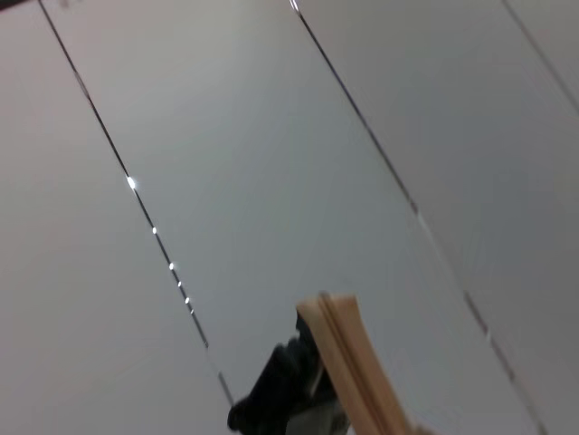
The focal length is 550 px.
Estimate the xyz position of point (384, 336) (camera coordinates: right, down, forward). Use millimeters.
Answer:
(138, 183, 851)

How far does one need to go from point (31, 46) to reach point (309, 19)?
460 mm

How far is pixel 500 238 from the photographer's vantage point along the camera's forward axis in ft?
2.909

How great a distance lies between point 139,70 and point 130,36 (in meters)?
0.063

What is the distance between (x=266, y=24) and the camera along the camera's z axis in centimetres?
96.3

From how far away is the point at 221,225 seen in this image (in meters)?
0.859

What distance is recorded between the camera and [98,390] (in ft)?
2.529

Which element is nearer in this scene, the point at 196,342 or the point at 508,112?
the point at 196,342

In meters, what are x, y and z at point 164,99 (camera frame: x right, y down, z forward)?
(-0.215, -0.195, 0.901)

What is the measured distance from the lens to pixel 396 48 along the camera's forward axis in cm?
95.1

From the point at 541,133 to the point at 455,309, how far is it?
0.335 m

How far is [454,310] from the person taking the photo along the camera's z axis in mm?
878

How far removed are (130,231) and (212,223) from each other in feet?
0.401

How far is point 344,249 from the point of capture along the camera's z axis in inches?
34.56

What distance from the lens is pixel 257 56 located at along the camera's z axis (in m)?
0.945

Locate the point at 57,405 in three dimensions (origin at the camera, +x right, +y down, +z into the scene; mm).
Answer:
(-326, 256, 758)

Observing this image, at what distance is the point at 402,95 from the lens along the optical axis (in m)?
0.930

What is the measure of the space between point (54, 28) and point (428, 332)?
77.9 cm

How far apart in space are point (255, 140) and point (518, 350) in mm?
530
